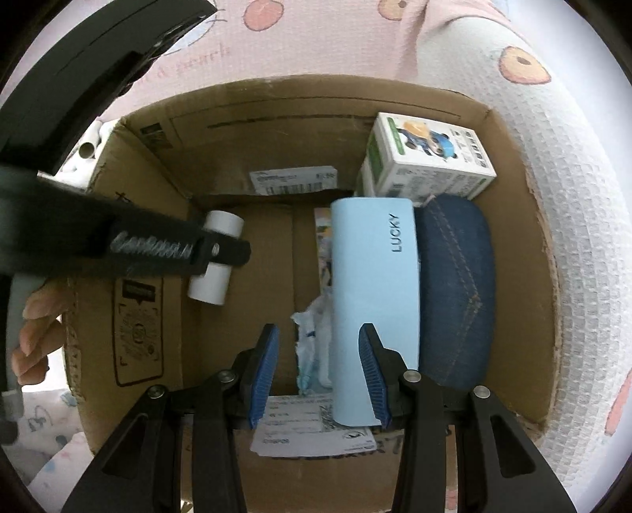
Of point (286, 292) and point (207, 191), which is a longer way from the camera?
point (286, 292)
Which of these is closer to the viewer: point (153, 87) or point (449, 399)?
point (449, 399)
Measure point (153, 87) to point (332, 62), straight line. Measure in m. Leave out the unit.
0.363
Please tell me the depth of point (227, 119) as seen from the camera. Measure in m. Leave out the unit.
0.148
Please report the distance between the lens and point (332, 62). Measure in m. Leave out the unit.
0.329
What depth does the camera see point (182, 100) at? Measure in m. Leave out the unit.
0.120
